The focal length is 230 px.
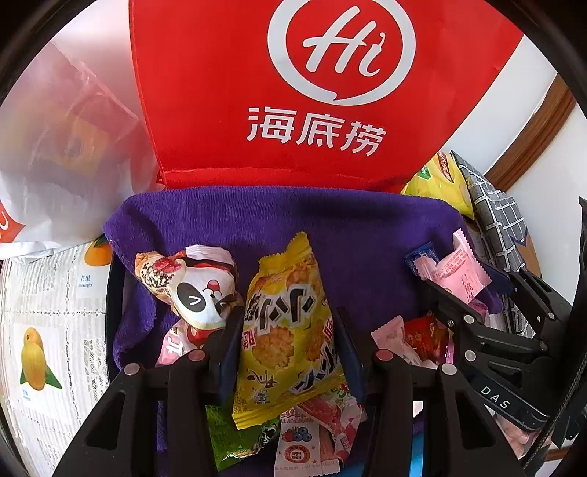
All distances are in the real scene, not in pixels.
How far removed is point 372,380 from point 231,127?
151 millimetres

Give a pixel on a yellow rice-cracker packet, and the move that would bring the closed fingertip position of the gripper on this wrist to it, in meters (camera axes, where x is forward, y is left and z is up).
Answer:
[290,330], offset (-0.044, -0.001, 0.005)

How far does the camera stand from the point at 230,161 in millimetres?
148

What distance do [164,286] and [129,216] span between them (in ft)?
0.27

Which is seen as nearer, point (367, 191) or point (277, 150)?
point (277, 150)

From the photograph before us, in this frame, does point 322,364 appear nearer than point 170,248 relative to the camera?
Yes

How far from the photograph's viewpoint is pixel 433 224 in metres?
0.21

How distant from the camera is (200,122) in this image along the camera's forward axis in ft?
0.37

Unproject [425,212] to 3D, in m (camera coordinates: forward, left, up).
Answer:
(0.212, -0.149, 0.046)

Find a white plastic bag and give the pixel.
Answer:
(62,154)

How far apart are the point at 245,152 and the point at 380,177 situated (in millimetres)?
115

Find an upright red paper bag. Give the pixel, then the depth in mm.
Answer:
(294,92), 104 mm

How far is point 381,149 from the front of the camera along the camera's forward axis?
147 mm

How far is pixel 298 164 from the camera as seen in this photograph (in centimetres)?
15.8

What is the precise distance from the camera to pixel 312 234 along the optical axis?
0.635 ft

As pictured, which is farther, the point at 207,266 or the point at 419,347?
the point at 419,347

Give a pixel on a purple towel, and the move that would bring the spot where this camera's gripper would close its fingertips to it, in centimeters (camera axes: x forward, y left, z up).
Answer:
[279,228], offset (5.7, 0.8, 5.7)

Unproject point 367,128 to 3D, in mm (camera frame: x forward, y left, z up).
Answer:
(129, -53, 86)

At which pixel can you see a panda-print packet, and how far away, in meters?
(200,290), 0.098 meters

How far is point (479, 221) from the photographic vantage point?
0.850ft

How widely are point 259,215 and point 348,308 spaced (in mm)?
104

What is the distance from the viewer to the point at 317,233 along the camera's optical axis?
196 millimetres
